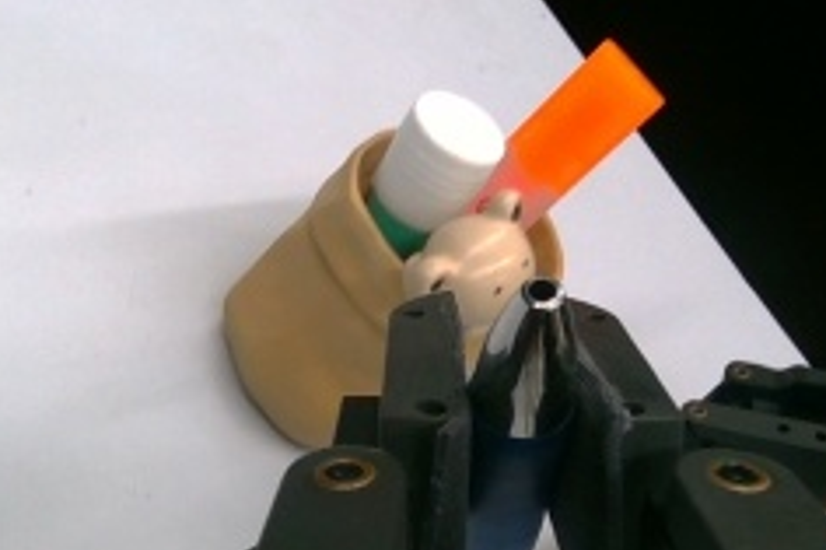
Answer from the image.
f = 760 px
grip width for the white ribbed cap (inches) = 0.9
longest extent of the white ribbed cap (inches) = 1.4
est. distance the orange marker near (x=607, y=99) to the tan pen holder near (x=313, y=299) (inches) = 3.9
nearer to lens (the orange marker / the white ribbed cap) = white ribbed cap
